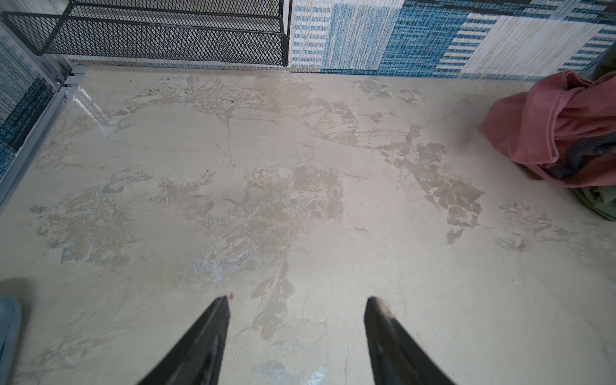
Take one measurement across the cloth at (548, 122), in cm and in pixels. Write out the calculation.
Physical size ≈ 15.7 cm
Edges: (548, 76), (548, 180)
Size in pixels = 180 - 76 = 104 px
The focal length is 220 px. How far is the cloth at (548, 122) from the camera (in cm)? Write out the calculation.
Depth = focal length × physical size / size in pixels = 220 × 15.7 / 104 = 33.2 cm
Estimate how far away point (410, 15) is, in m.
0.41
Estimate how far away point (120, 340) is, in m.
0.21
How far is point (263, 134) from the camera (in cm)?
35.7
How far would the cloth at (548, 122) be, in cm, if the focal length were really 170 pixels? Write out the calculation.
Depth = focal length × physical size / size in pixels = 170 × 15.7 / 104 = 25.7 cm
